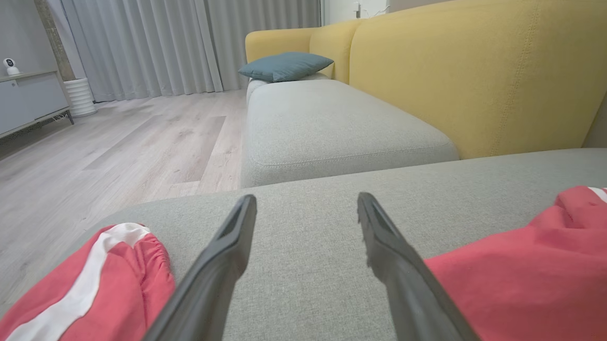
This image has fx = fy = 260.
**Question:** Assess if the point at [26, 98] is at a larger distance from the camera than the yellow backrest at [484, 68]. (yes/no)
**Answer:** Yes.

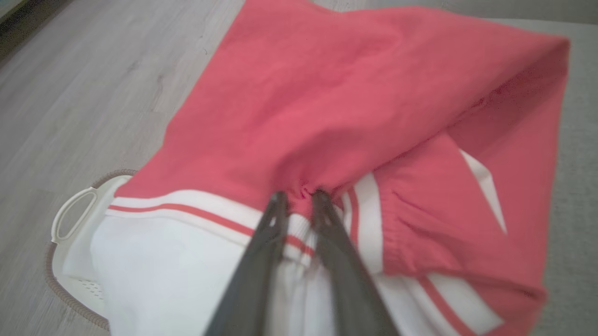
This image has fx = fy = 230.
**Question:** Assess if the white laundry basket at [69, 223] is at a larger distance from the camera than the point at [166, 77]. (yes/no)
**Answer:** No.

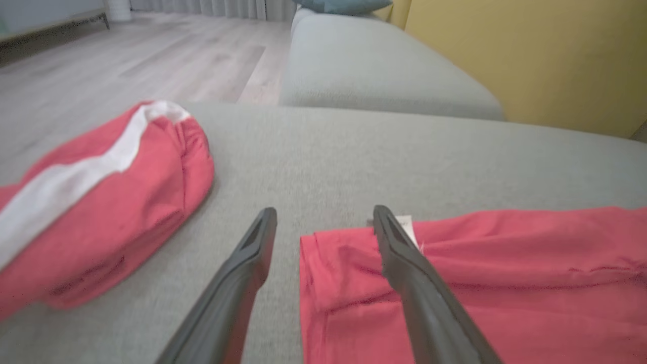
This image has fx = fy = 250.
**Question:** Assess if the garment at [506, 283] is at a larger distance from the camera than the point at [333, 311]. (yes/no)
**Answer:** Yes.

